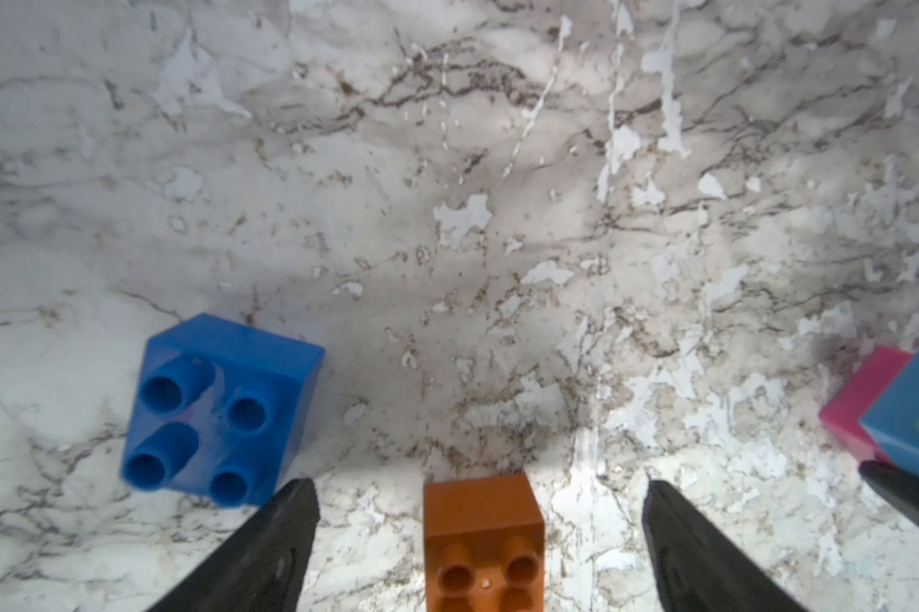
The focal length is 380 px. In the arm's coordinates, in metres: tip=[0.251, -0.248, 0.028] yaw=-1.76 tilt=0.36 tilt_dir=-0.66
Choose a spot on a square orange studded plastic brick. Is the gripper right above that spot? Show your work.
Square orange studded plastic brick: at (481, 515)
Going straight down, the gripper lands at: (462, 449)
Error right in the picture ≈ 0.001 m
Error up in the picture ≈ -0.007 m
Picture right, in the arm's axes = (cos(yaw), sin(yaw)) = (cos(-1.76), sin(-1.76)) = (-0.188, -0.982)
Picture up, in the arm's axes = (-sin(yaw), cos(yaw)) = (0.982, -0.188)
Move = error right × picture right + error up × picture up = 0.001 × (-0.188, -0.982) + (-0.007) × (0.982, -0.188) = (-0.007, 0.000) m
Target = tip + move = (0.251, -0.248) + (-0.007, 0.000) = (0.244, -0.248) m
Distance to move = √((-0.007)² + 0.000²) = 0.007 m
Lined up (within 0.02 m)? 0.007 < 0.02, so yes
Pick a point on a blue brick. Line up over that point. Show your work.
Blue brick: at (227, 379)
Going straight down, the gripper lands at: (462, 449)
Error right in the picture ≈ -0.056 m
Error up in the picture ≈ 0.031 m
Picture right, in the arm's axes = (cos(yaw), sin(yaw)) = (cos(-1.76), sin(-1.76)) = (-0.188, -0.982)
Picture up, in the arm's axes = (-sin(yaw), cos(yaw)) = (0.982, -0.188)
Move = error right × picture right + error up × picture up = -0.056 × (-0.188, -0.982) + 0.031 × (0.982, -0.188) = (0.041, 0.049) m
Target = tip + move = (0.251, -0.248) + (0.041, 0.049) = (0.292, -0.199) m
Distance to move = √(0.041² + 0.049²) = 0.064 m
Lined up before the move (within 0.02 m)? 0.064 ≥ 0.02, so no
